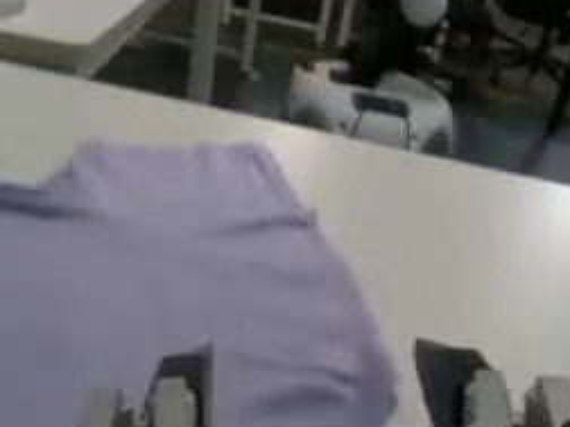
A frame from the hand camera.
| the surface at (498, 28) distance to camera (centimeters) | 409.9 |
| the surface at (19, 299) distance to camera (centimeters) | 40.3 |
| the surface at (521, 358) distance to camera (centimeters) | 42.6 |
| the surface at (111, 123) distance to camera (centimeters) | 61.9 |
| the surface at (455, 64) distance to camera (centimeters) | 379.4 |
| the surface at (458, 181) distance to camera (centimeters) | 63.1 |
